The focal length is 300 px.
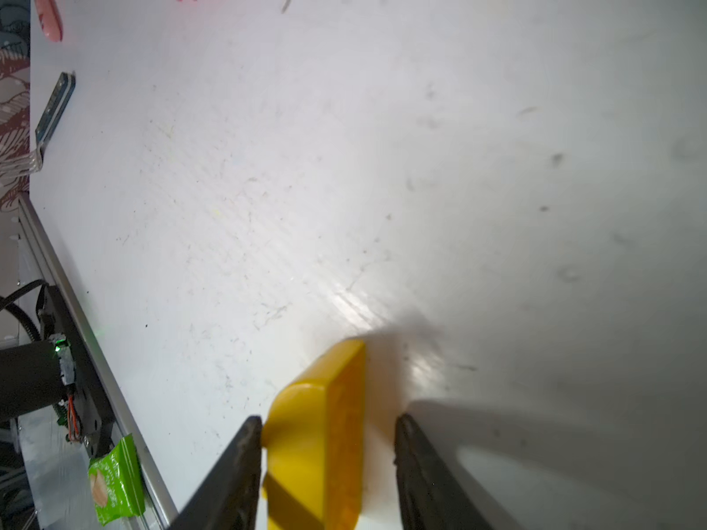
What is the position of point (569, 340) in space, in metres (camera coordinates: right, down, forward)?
(0.050, 0.016, 0.074)

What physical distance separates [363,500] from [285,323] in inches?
2.65

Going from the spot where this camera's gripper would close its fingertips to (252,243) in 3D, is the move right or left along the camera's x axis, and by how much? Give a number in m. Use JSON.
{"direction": "left", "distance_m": 0.038}

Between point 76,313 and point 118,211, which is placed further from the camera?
point 76,313

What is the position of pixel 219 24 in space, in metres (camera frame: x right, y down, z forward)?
(-0.062, -0.103, 0.130)

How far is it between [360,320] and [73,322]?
368mm

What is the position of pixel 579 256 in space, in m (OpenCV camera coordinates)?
(0.050, -0.002, 0.071)

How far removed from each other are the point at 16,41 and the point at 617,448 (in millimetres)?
654

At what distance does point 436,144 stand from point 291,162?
55 mm

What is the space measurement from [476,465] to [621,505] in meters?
0.030

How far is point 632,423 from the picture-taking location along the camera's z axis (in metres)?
0.070

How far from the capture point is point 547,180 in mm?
73

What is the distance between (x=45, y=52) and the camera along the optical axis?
0.951ft

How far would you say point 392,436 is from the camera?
0.103 m

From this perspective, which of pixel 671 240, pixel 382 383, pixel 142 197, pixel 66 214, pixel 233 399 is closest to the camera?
pixel 671 240

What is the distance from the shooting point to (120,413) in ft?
0.798

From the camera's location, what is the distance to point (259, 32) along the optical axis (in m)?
0.117

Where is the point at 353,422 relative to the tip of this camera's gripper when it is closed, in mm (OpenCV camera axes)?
(7, -1, 3)

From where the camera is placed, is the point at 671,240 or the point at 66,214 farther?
the point at 66,214

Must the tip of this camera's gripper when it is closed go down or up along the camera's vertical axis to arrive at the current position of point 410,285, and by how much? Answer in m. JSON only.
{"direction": "up", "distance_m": 0.044}

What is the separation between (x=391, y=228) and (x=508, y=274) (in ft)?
0.112

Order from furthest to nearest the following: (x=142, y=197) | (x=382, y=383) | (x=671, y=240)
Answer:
(x=142, y=197) > (x=382, y=383) > (x=671, y=240)

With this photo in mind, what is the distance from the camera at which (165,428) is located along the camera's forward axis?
0.198m

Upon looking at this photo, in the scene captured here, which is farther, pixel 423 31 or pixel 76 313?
pixel 76 313

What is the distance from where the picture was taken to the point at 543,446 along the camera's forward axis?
0.261 ft

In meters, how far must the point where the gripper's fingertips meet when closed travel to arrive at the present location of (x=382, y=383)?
0.022

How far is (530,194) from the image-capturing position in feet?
0.246
